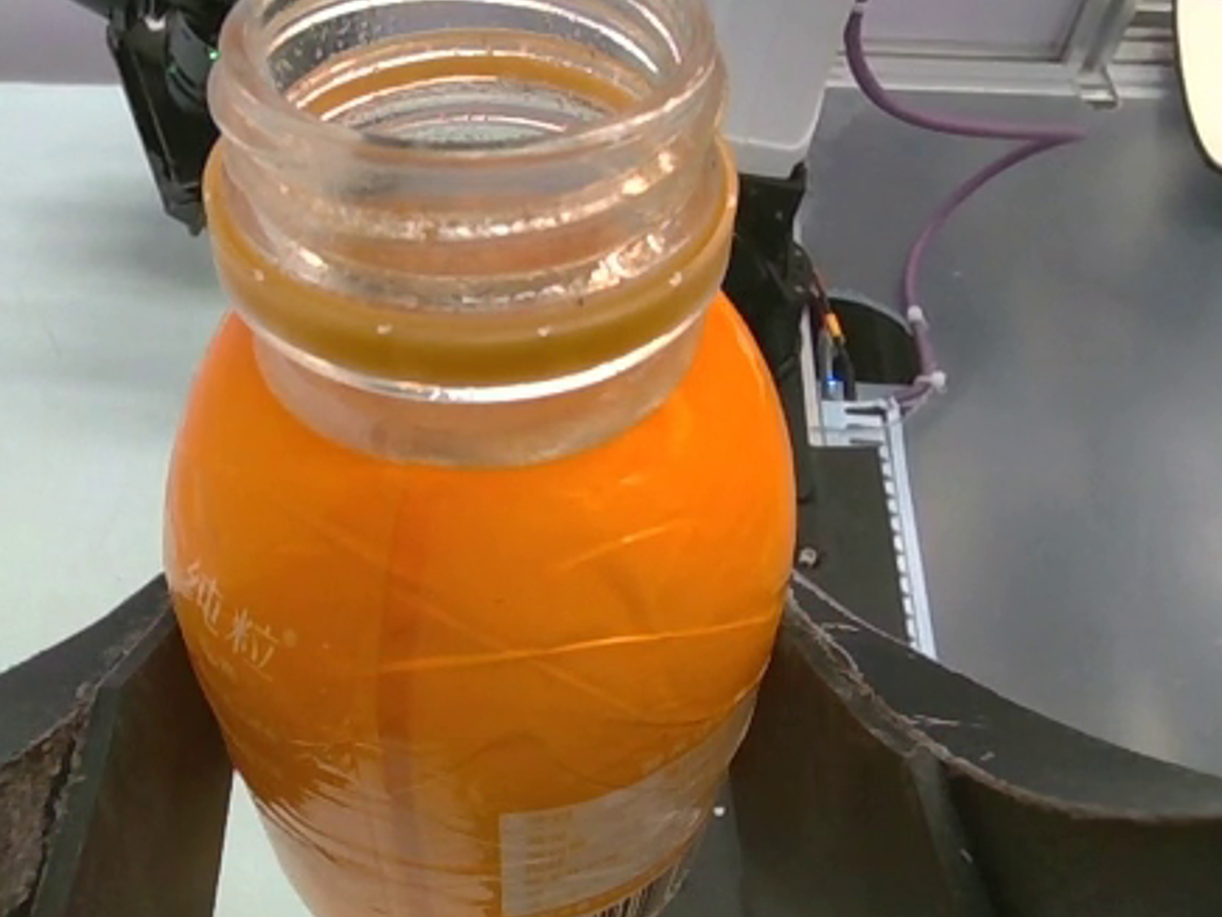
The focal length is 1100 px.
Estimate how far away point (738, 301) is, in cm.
50.7
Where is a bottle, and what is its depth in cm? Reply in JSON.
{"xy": [480, 511], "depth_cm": 8.3}
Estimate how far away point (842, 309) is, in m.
0.616
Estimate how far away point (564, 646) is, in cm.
8.7
